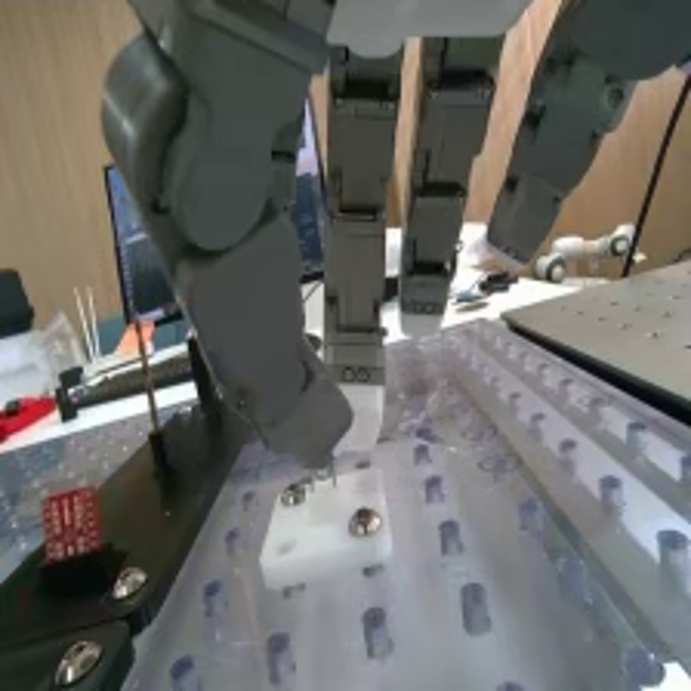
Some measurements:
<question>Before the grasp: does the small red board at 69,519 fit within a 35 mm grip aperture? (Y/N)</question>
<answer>Y</answer>
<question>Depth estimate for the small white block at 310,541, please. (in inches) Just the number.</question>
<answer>5.0</answer>
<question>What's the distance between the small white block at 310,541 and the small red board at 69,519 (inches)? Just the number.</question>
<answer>3.3</answer>
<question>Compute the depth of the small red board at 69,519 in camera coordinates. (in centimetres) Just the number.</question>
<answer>14.3</answer>
